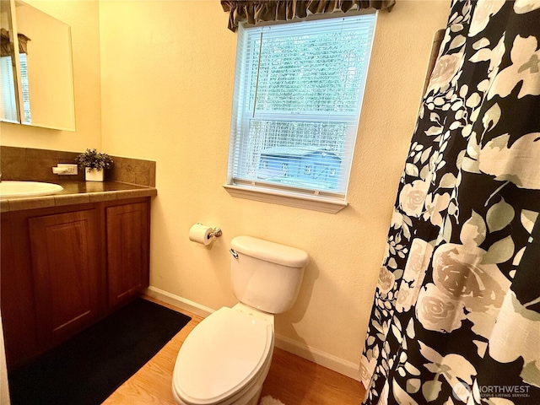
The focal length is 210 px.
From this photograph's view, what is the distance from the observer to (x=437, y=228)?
24.6 inches

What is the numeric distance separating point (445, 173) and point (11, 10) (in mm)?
2243

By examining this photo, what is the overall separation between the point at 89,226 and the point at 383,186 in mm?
1613

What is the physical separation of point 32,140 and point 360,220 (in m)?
2.07

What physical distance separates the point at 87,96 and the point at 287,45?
1.48 meters

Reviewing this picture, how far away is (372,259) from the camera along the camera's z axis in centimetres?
111

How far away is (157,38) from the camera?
4.52 feet

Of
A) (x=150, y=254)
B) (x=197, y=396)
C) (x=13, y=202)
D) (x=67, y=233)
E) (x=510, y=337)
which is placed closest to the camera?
(x=510, y=337)

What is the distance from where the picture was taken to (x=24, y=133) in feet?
4.32

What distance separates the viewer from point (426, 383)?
0.53 metres

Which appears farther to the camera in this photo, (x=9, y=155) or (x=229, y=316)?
(x=9, y=155)

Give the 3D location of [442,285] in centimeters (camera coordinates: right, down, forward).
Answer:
(40, 19, 49)

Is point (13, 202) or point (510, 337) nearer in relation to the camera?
point (510, 337)

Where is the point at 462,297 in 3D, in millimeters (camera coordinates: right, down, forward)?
(440, 217, 482)

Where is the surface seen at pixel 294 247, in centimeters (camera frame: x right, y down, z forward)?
(14, 26, 123)

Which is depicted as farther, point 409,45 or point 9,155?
point 9,155

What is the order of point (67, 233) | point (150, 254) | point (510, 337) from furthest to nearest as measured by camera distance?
point (150, 254), point (67, 233), point (510, 337)

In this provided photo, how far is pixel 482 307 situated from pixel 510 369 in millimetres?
135

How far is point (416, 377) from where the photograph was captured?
530 mm

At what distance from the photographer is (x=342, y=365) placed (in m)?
1.26

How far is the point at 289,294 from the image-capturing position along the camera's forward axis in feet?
3.69

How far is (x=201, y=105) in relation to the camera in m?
1.32

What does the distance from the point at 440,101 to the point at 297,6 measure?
2.64ft
